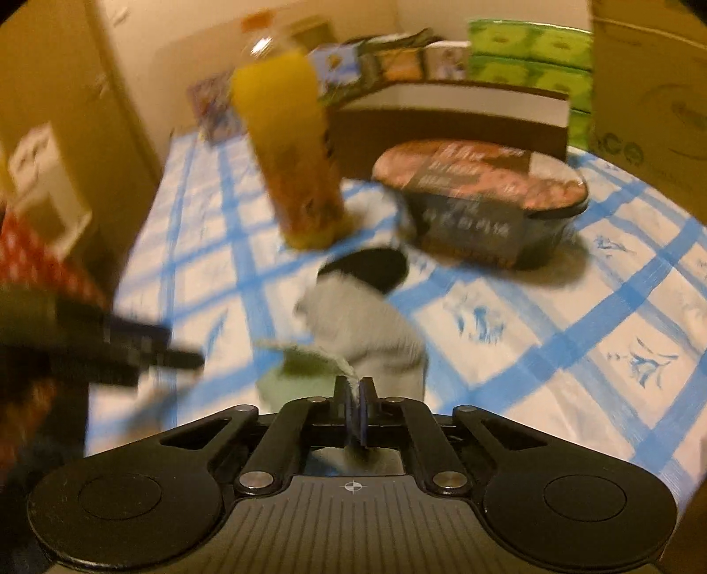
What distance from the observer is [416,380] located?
0.727ft

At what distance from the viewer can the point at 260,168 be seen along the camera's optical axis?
1.033ft

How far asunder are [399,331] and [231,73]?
961mm

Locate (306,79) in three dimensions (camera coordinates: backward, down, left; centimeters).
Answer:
(-26.1, -21.6, 4.4)

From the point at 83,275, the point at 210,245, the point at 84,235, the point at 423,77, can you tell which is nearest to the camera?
the point at 210,245

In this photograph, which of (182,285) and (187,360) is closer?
(187,360)

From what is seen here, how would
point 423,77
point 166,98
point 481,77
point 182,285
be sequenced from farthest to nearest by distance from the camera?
point 166,98, point 423,77, point 481,77, point 182,285

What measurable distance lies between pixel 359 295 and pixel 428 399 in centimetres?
9.1

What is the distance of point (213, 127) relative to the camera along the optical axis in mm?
830

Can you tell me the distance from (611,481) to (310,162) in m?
0.330

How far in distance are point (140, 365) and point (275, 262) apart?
0.241m

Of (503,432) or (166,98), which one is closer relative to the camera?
(503,432)

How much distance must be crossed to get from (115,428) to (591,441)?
393 mm

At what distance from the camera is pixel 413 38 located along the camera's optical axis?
1192mm

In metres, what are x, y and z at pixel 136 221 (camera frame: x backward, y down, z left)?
(-1.605, -0.493, 1.272)

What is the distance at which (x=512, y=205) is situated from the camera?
0.225m

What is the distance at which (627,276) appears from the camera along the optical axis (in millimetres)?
249

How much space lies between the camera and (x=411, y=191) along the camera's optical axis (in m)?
0.266

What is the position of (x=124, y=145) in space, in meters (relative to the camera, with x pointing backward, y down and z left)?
(-1.329, -0.869, 1.238)

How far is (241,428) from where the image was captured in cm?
7.9

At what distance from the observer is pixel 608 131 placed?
1.250 ft

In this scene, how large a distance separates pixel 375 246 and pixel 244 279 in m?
0.149

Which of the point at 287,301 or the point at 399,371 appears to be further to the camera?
the point at 287,301
